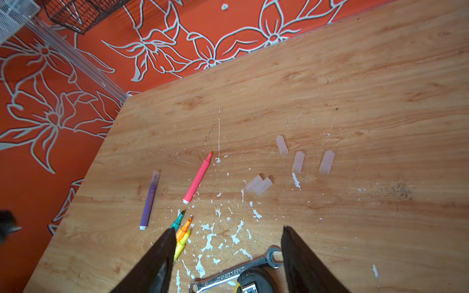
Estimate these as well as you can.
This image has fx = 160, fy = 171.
(1) For the purple pen at x=145, y=217 and the orange pen at x=183, y=229, which is farther from the gripper's fingertips?
Solution: purple pen
(2) Hey, if I nudge the gripper 30 cm forward, are the fingertips going to end up past the yellow pen at x=181, y=246?
Solution: yes
(3) gripper left or right of the pink pen at x=206, y=164?
Solution: right
(4) Which lateral side of the fingertips, as seen in the photo, is the yellow pen at x=181, y=246 on?
Solution: left
(5) Say the robot moves its gripper 12 cm forward in the direction it's pointing. Would the fingertips end up past where they'd be level with the pink pen at x=206, y=164?
Solution: no
